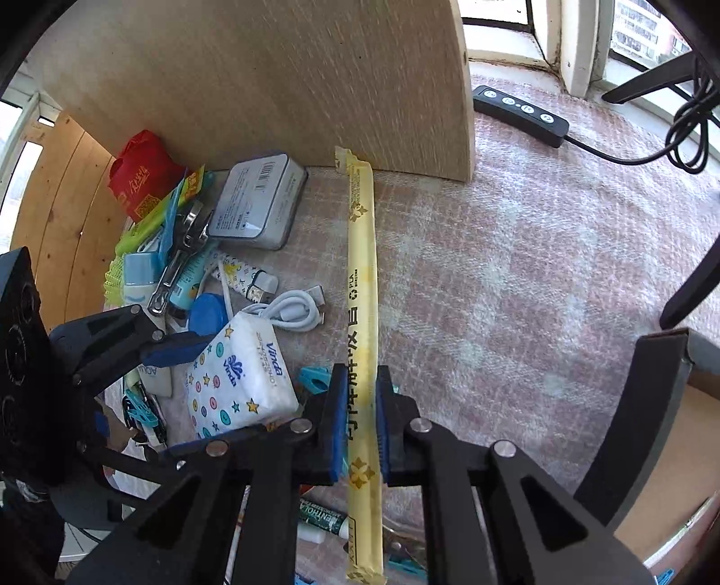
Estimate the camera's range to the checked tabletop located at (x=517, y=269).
about 12.3 cm

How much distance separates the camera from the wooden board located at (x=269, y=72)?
about 10.5 cm

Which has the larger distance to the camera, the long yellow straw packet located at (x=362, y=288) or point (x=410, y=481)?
the long yellow straw packet located at (x=362, y=288)

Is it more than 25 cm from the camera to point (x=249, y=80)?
no

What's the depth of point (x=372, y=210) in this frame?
about 14.5 cm

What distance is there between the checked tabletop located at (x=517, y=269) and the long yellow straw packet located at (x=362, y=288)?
about 7.9 cm

